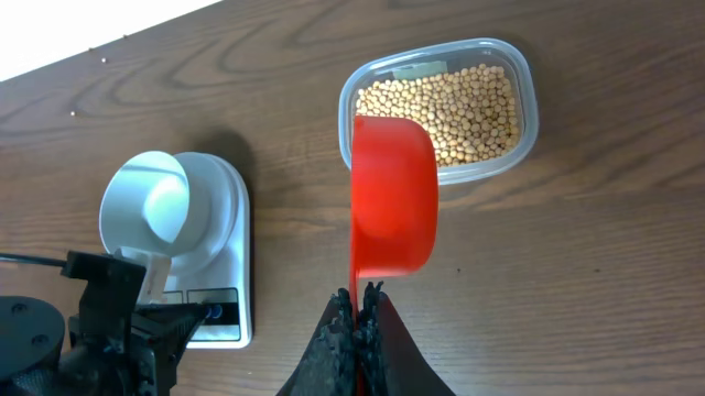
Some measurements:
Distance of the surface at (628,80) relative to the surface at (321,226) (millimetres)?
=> 320 millimetres
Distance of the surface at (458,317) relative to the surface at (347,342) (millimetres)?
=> 285 millimetres
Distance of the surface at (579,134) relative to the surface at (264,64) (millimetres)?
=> 365 millimetres
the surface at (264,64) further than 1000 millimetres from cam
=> No
